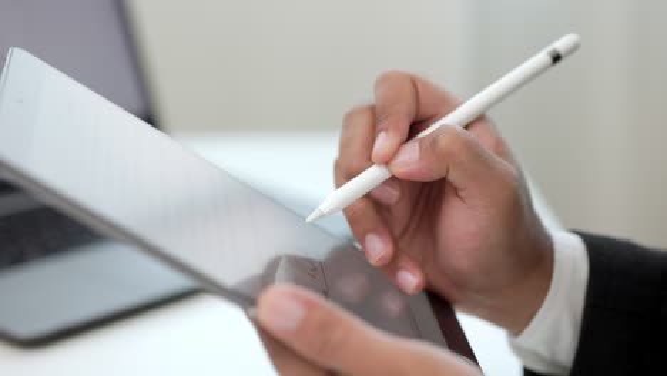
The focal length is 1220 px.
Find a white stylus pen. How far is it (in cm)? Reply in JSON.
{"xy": [455, 120], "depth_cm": 60.9}
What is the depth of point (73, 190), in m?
0.412
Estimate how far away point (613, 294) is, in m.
0.614
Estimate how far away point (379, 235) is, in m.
0.593
